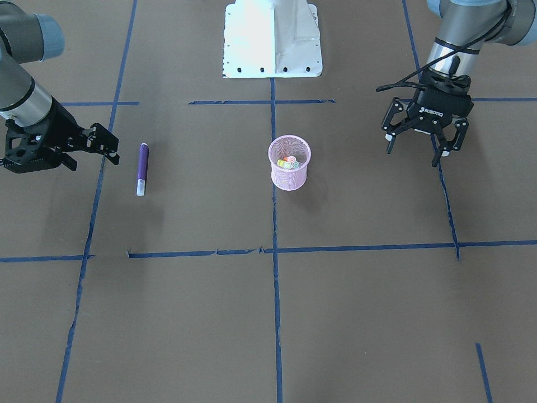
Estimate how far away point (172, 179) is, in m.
0.888
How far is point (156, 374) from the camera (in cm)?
72.7
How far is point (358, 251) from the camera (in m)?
0.844
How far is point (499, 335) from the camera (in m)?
0.781
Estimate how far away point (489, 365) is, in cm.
75.5
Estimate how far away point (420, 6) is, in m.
1.157
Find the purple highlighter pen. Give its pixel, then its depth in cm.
(143, 168), 88.8 cm
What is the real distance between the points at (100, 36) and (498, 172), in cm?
110.9
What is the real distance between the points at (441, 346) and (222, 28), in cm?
97.7
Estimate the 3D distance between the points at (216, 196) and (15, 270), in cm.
43.2
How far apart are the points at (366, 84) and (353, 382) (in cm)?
72.4
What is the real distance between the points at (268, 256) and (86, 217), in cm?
41.1
